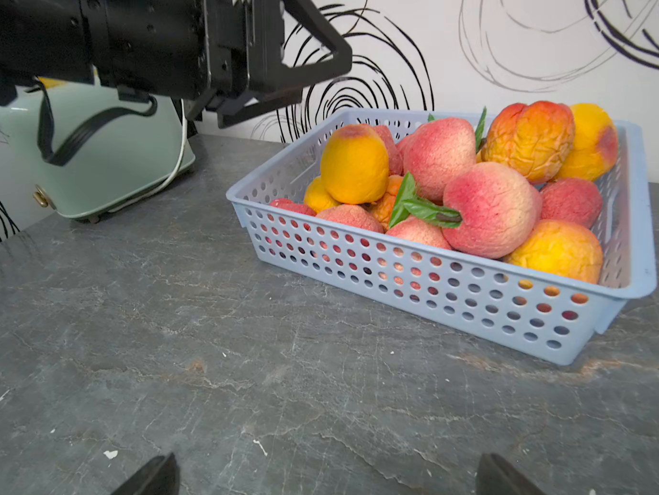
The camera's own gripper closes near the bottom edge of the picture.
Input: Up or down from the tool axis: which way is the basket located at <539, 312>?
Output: The gripper should go down.
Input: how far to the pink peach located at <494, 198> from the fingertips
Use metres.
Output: Distance is 0.205 m.
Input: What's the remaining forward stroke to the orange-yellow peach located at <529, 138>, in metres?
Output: About 0.230 m, forward only.
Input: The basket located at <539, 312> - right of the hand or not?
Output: Yes.
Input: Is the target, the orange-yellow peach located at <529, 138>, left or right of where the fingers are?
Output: Right, I think.
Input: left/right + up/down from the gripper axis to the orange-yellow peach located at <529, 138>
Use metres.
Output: Move 0.168 m right and 0.071 m up.
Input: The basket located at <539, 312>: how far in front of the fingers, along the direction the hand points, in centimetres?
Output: Close to 12.8 cm.
